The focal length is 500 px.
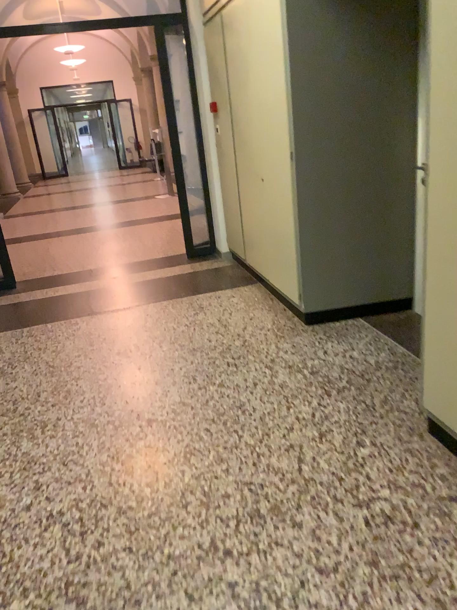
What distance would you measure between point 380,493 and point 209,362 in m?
1.45

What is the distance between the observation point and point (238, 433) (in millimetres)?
2416

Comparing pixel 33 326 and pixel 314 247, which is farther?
pixel 33 326

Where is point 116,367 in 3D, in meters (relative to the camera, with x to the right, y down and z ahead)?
(-0.71, 0.44, 3.25)

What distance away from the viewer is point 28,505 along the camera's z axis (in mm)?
2119

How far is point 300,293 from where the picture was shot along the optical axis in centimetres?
340

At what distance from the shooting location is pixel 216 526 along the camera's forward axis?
6.20 ft

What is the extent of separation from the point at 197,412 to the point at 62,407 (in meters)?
0.81

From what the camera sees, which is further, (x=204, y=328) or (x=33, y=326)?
(x=33, y=326)

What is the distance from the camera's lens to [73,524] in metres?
1.99

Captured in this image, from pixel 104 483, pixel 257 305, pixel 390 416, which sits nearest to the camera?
pixel 104 483

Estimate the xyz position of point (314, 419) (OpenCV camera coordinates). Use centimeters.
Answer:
(42, 59, 246)

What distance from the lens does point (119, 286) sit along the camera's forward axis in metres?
4.76

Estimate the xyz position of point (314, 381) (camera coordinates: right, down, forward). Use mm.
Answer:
(482, 460, 2801)

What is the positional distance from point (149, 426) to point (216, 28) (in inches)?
135

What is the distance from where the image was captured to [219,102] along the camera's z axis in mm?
4523

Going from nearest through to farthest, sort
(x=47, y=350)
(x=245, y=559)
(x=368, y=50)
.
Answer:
(x=245, y=559) < (x=368, y=50) < (x=47, y=350)

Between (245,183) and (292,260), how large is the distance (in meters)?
1.10

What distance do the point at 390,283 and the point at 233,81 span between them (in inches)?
79.3

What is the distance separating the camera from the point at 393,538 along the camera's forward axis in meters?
1.74

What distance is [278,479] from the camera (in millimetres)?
2090

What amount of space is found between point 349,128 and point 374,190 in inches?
16.6
